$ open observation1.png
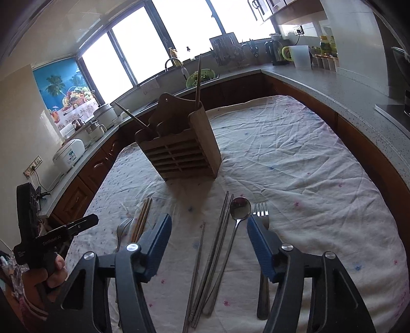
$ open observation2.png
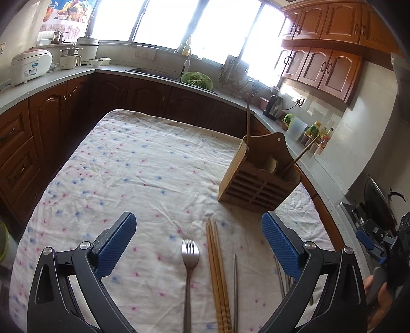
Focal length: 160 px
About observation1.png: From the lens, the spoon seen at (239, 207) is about 234 millimeters away.
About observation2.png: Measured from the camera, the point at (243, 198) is 338 millimeters away.
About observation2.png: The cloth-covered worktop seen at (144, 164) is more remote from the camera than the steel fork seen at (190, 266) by 152 millimeters.
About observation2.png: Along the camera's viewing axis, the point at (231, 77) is 1379 millimeters out.
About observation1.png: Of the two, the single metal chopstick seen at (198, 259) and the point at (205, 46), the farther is the point at (205, 46).
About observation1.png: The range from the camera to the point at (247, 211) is 231 millimeters.
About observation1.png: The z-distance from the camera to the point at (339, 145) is 245 millimeters.
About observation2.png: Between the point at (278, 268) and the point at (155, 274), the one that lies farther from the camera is the point at (278, 268).
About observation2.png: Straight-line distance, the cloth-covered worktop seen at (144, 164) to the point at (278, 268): 384 millimeters.
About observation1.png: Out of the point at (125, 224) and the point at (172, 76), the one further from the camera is the point at (172, 76).
